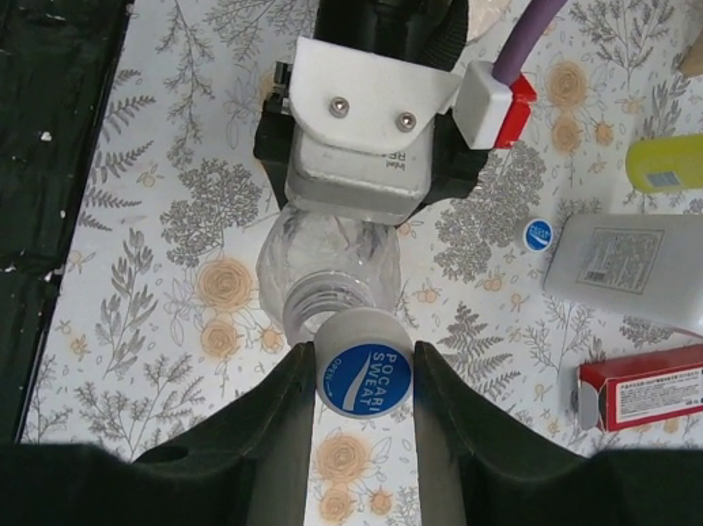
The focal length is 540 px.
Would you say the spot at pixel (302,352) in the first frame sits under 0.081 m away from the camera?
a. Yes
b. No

b.

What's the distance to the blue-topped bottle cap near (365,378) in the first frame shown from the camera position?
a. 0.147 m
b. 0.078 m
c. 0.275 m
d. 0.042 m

a.

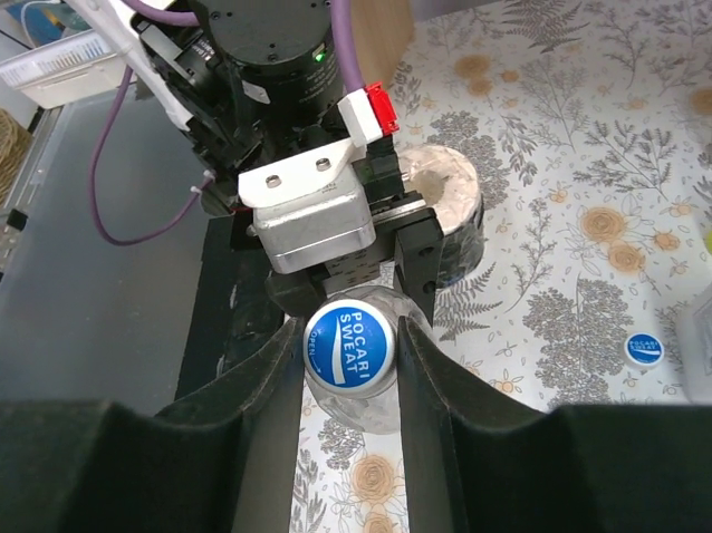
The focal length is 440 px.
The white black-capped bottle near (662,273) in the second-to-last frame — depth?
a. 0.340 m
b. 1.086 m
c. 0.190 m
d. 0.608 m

a.

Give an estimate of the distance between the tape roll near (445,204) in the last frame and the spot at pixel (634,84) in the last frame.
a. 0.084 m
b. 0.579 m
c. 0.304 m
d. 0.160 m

c.

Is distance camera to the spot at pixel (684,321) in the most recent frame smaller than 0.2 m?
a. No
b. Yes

a.

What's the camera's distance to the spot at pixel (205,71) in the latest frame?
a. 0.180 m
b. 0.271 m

b.

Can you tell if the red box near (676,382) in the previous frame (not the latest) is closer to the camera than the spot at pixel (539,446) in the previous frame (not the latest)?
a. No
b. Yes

a.

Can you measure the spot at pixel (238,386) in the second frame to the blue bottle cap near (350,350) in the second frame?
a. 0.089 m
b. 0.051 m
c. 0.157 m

b.

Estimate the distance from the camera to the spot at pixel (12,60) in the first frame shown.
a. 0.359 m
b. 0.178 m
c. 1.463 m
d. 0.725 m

a.

